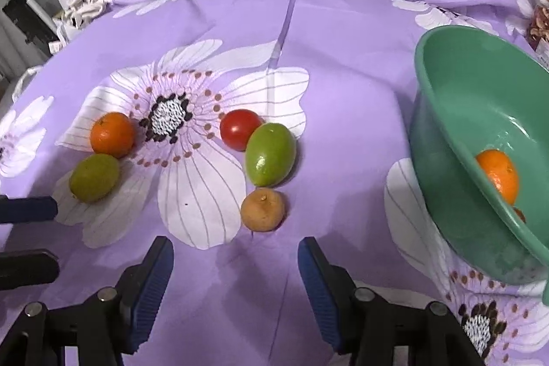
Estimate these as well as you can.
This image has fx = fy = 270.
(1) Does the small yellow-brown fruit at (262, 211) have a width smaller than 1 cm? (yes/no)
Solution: no
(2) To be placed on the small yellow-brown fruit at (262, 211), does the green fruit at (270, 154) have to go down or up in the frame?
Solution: down
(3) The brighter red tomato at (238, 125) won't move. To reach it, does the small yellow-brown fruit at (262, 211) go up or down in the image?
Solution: up
